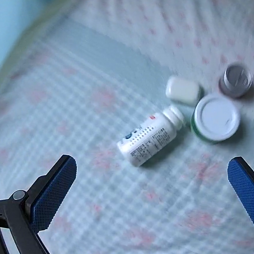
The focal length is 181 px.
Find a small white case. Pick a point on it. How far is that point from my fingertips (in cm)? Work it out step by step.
Where the fingertips would meet: at (152, 153), depth ~ 13.1 cm
Small white case: at (182, 90), depth ~ 29.7 cm
Forward = object depth - fingertip depth = 29.7 - 13.1 = 16.6 cm
Right of the fingertips ~ 4.9 cm
Down from the fingertips ~ -6.3 cm
Total distance = sqrt(forward**2 + right**2 + down**2) = sqrt(16.6**2 + 4.9**2 + (-6.3)**2) = 18.4 cm
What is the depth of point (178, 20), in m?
0.352
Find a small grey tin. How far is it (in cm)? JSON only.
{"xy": [236, 81], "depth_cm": 27.4}
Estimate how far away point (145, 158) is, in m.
0.259
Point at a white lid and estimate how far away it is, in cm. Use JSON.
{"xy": [216, 119], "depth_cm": 24.7}
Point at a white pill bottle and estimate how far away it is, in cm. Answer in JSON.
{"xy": [149, 139], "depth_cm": 25.4}
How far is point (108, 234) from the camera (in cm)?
25.0
